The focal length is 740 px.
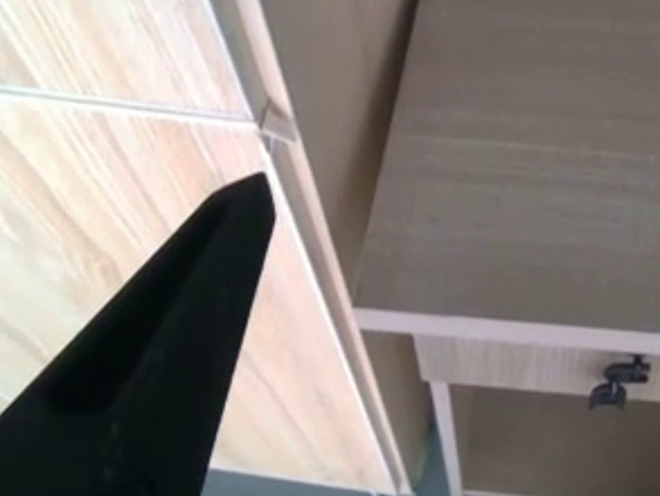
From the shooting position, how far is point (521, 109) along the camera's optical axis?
501 millimetres

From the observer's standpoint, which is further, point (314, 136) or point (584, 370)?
point (584, 370)

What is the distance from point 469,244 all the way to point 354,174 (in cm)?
10.7

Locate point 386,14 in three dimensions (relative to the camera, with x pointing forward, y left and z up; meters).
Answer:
(0.538, -0.042, 0.168)

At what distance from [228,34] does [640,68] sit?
1.049 feet

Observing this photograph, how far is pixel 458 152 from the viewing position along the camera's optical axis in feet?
1.605

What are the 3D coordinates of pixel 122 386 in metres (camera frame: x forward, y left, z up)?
(0.095, 0.024, -0.016)

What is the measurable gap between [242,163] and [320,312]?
0.563 feet

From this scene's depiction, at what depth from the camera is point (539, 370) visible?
1.642 feet

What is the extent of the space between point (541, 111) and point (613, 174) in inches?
2.79

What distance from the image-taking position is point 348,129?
19.37 inches

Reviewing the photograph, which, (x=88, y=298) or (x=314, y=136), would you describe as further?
(x=88, y=298)

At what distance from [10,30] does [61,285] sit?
0.284 meters

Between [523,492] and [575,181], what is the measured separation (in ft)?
1.973

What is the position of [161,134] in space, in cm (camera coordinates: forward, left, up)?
(40.9, 8.4, 5.9)

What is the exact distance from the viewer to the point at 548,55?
1.724 feet

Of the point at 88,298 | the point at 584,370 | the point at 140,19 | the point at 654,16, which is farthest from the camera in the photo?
the point at 88,298

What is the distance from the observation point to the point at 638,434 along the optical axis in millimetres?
945

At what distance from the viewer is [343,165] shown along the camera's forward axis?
0.496m

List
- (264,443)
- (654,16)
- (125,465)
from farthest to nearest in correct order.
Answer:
(264,443), (654,16), (125,465)

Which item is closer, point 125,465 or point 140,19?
point 125,465

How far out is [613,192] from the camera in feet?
1.489

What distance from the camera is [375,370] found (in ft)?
2.176
